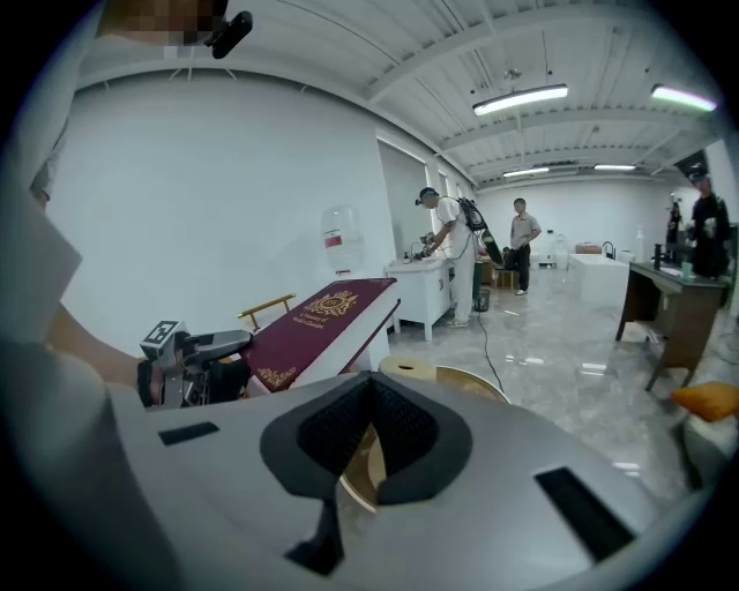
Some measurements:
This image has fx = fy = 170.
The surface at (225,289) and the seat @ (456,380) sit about 1.38 m from each other.
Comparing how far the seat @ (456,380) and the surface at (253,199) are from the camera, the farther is the surface at (253,199).
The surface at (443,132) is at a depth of 2.44 m.
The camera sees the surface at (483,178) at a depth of 4.38 m.
